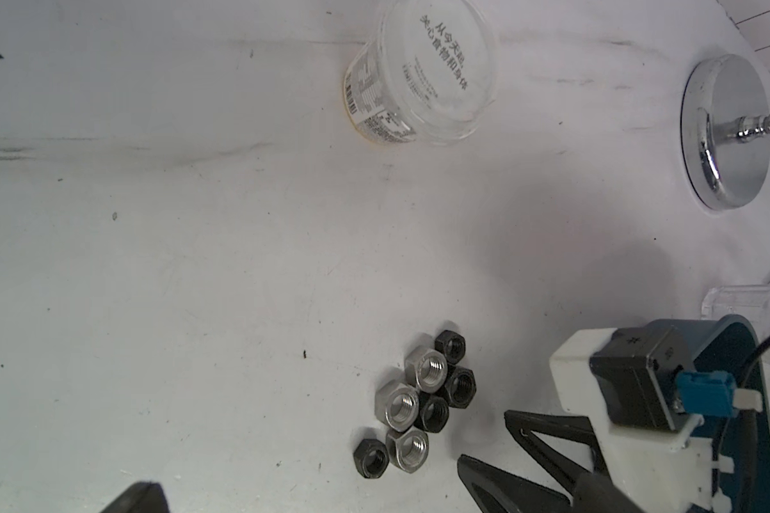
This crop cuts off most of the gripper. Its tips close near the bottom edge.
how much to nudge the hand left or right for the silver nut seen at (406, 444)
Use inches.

1.2 inches right.

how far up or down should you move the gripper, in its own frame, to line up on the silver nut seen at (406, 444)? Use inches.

5.1 inches down.

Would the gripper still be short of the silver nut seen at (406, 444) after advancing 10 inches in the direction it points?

no

